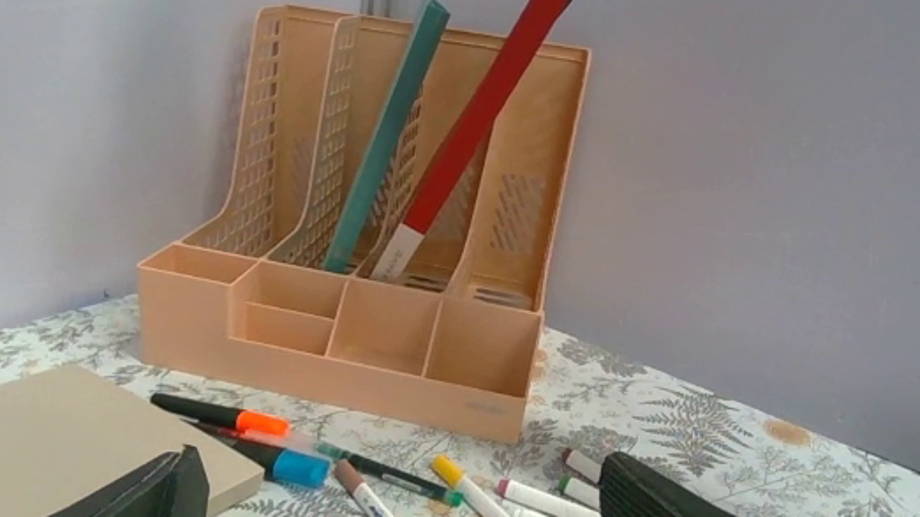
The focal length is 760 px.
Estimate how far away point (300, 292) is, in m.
0.65
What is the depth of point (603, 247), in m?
0.83
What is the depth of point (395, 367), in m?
0.66
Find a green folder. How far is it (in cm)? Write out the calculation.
Location: (429, 29)
Edges: (331, 270), (438, 3)
Apparent size = √((438 - 331)² + (270 - 3)²) = 288 px
Physical size ≈ 22.7 cm
Distance = focal length × physical size / apparent size = 760 × 22.7 / 288 = 59.9 cm
